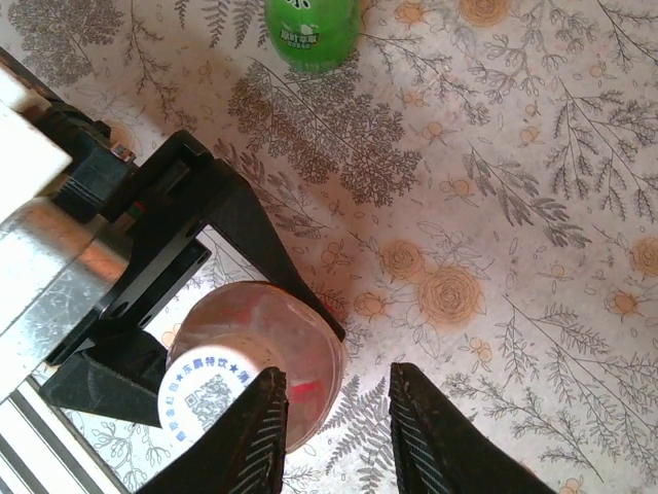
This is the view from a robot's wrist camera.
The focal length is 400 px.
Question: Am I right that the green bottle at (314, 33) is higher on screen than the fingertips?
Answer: yes

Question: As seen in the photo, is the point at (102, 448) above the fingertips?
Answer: no

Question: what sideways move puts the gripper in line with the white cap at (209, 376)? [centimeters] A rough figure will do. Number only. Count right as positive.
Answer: -3

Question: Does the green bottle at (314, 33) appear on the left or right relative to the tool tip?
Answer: left

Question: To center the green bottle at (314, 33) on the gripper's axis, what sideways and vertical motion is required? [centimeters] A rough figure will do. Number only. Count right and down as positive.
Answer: (-1, -8)

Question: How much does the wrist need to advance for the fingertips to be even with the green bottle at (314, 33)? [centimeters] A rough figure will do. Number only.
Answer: 21

